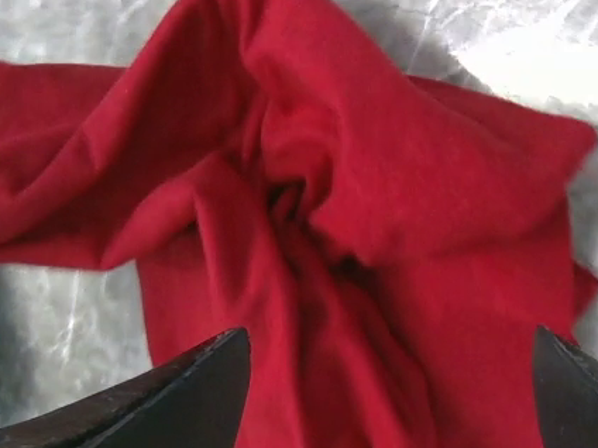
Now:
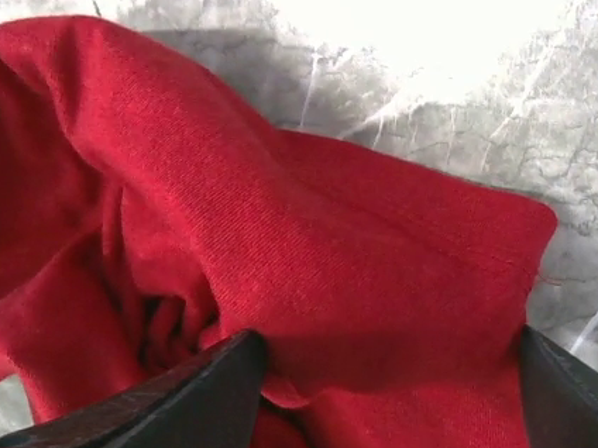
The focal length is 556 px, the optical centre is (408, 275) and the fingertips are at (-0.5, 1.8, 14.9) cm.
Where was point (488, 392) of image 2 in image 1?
[535, 268]
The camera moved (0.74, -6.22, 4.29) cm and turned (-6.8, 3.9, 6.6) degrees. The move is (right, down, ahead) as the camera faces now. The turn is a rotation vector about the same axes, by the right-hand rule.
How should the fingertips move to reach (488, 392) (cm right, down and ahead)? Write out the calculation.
In image 1: (535, 268)
Lens distortion: small
With the camera's turn undone = (535, 268) rotated by (6.8, -3.9, -6.6) degrees = (491, 190)
Shift in y = 190 - 392 = -202 px
Pixels from centre = 190 - 275 = -85 px
Depth = (focal length * move down - pixels from centre * move ahead) / shift = (556 * (-6.22) - (-85) * 4.29) / (-202) = (-3458.32 - (-364.65)) / (-202) = -3093.67 / (-202) = 15.3 cm
Right of the camera = (x - centre x) * depth / focal length = (488 - 408) * 15.3 / 556 = 2.2 cm
Down from the camera = (y - centre y) * depth / focal length = (392 - 275) * 15.3 / 556 = 3.2 cm
From the fingertips = (right, down, depth) - fingertips = (2.2, 3.2, 15.3) - (-0.5, 1.8, 14.9) = (2.7, 1.4, 0.4) cm
Would the fingertips close on that exact spot? maybe
